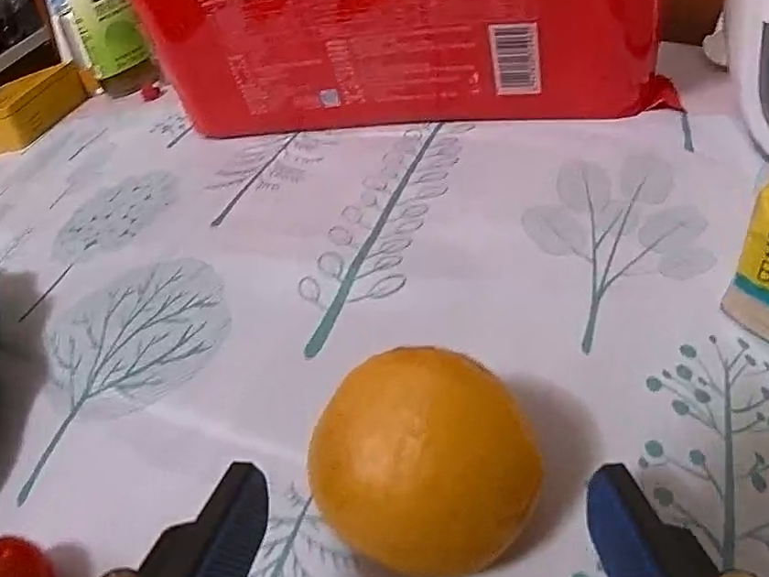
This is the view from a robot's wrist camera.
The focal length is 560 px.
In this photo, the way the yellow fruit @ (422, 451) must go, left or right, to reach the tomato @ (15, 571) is left.
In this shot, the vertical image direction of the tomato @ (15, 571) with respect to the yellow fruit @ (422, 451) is down.
